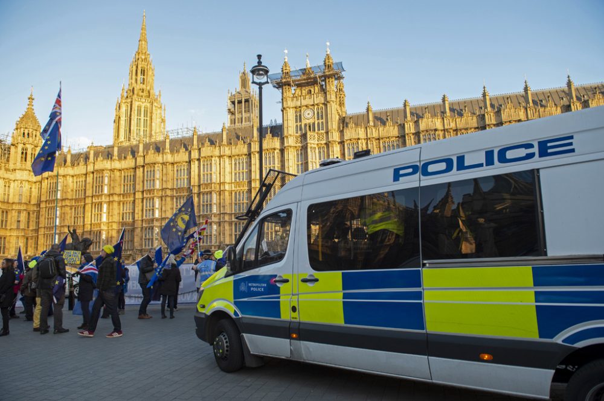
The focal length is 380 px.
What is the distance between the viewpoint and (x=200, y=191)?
44781 millimetres

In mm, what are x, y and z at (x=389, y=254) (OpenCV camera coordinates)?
(980, 606, 4266)

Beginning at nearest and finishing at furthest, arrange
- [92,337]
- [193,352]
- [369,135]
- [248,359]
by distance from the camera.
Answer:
[248,359] < [193,352] < [92,337] < [369,135]

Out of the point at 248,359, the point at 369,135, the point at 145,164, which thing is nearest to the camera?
the point at 248,359

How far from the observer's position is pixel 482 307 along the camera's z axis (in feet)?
11.8

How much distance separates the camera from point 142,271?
39.5 ft

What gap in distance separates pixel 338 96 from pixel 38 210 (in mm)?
43634

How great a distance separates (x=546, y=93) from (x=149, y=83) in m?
62.7

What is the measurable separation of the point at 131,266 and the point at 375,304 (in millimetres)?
14477

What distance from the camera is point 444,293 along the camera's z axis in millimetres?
3803

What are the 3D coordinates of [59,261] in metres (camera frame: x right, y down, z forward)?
(-5.85, 1.47, 9.23)

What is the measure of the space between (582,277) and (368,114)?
40.3 m

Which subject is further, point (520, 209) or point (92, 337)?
point (92, 337)

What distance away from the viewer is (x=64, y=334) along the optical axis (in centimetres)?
923

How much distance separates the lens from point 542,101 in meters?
38.5

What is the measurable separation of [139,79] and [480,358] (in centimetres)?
7690

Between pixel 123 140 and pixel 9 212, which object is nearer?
pixel 9 212

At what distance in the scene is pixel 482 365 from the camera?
3.56 m

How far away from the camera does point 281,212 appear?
18.2 feet

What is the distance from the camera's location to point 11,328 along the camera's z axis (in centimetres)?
1052

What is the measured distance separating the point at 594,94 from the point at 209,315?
44543mm

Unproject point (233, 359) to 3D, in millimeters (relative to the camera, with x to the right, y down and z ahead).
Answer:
(-1008, 2345, 5629)

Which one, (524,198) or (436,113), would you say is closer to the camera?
(524,198)
